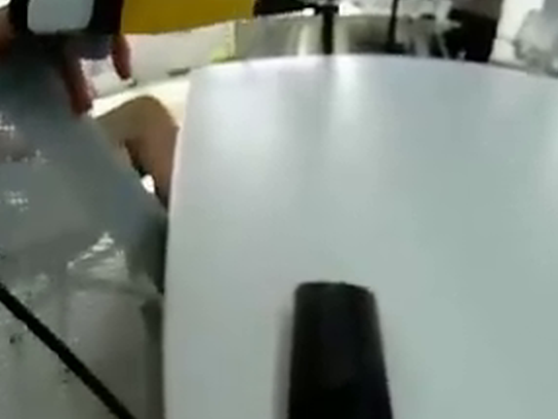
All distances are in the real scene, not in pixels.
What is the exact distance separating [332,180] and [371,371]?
0.591 feet

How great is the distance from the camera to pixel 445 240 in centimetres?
22.7

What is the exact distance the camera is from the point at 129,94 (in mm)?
3684

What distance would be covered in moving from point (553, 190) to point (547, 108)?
314 mm

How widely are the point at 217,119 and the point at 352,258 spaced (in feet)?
0.869

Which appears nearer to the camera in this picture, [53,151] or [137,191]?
[53,151]

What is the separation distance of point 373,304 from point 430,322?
0.100ft

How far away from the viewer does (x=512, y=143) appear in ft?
1.202

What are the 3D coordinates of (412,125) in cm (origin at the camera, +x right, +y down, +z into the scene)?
(12.7, -8.8, 39.2)

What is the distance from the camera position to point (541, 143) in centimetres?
37.7

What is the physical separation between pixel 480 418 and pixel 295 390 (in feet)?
0.242

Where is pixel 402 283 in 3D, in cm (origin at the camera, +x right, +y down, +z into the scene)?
(6.2, 3.6, 19.7)

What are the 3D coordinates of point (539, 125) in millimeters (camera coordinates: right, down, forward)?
(306, -123, 431)

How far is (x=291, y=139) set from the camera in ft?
1.197

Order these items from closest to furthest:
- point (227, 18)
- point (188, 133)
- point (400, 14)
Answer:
point (227, 18)
point (188, 133)
point (400, 14)

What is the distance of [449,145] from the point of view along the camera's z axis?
35.2 centimetres

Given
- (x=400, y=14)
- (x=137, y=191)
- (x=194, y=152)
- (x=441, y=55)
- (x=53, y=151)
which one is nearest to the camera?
(x=53, y=151)

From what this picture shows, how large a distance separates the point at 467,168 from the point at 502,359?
196mm

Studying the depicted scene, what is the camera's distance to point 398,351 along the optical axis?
161mm

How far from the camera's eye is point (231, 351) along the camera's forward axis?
16.8cm

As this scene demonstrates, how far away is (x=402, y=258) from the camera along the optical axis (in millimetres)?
214

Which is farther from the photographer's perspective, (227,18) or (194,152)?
(194,152)
